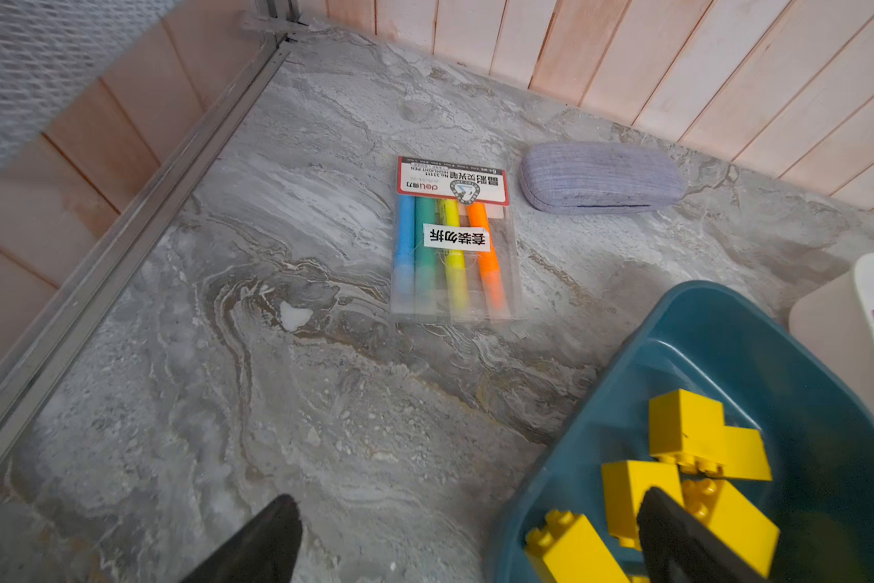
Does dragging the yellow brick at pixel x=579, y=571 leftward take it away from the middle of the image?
no
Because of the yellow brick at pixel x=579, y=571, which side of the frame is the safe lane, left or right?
left
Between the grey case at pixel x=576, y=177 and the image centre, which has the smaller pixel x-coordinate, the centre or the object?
the centre
